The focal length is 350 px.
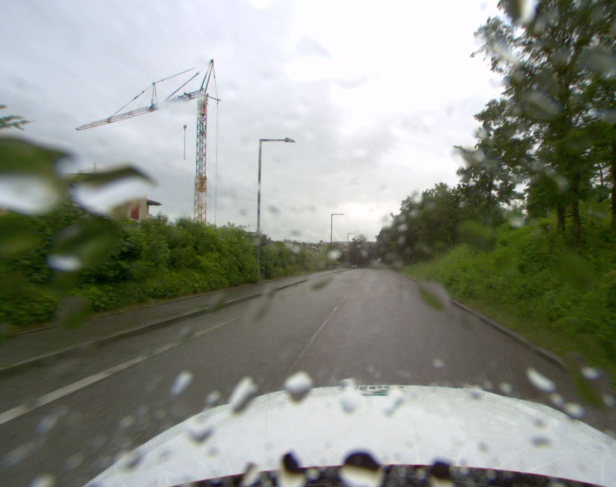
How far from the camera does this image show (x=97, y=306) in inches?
375

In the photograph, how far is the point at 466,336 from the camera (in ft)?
19.9

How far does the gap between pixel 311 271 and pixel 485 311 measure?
2885cm

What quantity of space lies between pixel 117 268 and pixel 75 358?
475 cm

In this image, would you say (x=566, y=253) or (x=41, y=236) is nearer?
(x=566, y=253)

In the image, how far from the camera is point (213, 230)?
59.4 feet

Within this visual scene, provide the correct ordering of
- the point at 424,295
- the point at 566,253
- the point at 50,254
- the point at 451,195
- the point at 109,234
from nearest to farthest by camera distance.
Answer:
the point at 566,253, the point at 50,254, the point at 109,234, the point at 424,295, the point at 451,195

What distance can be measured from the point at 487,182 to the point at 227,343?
57.4 feet

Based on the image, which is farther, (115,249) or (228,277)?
(228,277)

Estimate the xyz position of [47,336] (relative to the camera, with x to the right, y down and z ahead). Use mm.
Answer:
(-4801, 1766, 7538)

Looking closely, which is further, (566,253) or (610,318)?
(566,253)

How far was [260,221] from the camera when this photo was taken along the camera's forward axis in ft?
67.4

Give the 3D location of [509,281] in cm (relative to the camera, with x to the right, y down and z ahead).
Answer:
(523, 96, 816)

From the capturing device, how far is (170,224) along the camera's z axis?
589 inches

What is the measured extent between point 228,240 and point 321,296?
597 centimetres

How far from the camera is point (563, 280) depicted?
639cm

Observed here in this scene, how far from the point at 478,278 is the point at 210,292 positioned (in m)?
10.2

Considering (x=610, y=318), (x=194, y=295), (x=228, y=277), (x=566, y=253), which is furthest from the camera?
(x=228, y=277)

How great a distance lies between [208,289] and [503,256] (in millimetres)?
11608

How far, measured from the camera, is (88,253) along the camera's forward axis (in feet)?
32.8

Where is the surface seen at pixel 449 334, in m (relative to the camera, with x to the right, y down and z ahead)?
(2.77, 1.75, 6.31)

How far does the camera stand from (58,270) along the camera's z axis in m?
9.03

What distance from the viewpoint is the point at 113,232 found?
443 inches
